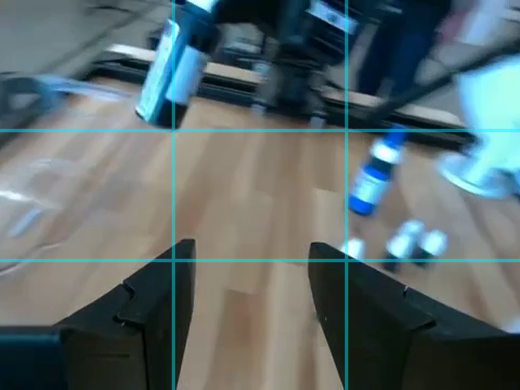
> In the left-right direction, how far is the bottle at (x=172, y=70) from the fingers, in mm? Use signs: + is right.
-49
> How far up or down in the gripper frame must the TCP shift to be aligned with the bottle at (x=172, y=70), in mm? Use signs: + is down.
-55
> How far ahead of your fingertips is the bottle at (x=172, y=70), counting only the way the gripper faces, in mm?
167
